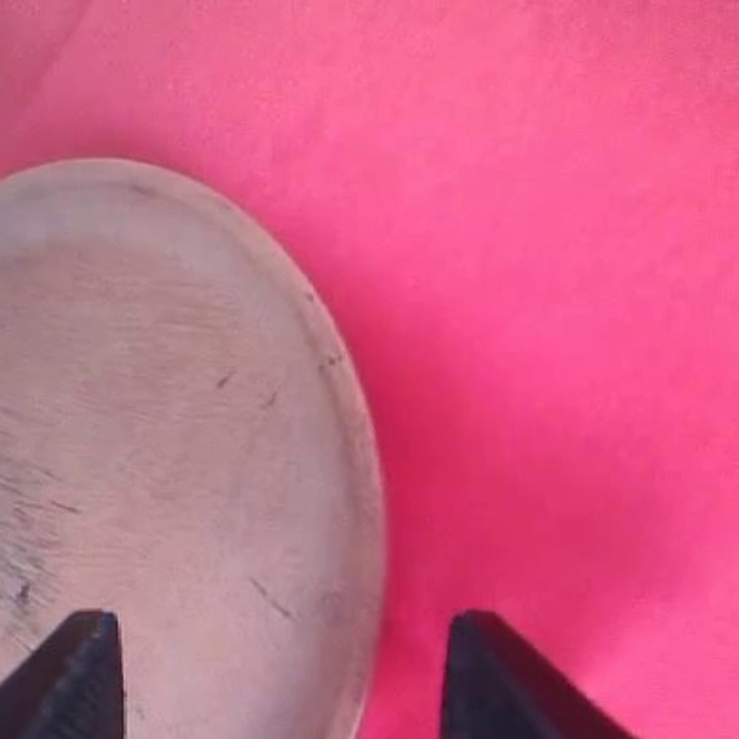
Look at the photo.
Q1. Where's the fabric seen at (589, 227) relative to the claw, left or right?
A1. Looks like right.

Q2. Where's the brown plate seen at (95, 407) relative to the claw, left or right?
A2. Looks like left.

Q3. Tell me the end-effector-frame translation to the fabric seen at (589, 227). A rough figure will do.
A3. Move 2 inches to the right, 2 inches up and 2 inches forward.

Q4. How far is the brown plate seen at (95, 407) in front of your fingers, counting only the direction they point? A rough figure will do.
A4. About 3 inches along the axis.

